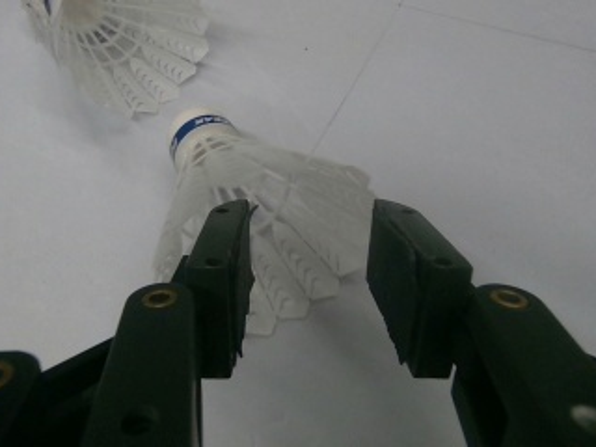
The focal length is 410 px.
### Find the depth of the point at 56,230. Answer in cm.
approx. 15.3cm

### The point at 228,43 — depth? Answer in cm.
approx. 18.7cm

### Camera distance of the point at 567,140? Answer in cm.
approx. 15.1cm

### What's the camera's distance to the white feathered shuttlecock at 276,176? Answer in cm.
approx. 14.4cm

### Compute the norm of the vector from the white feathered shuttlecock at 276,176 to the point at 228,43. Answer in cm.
approx. 8.3cm

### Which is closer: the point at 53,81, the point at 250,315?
the point at 250,315

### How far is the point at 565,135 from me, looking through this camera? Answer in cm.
approx. 15.2cm

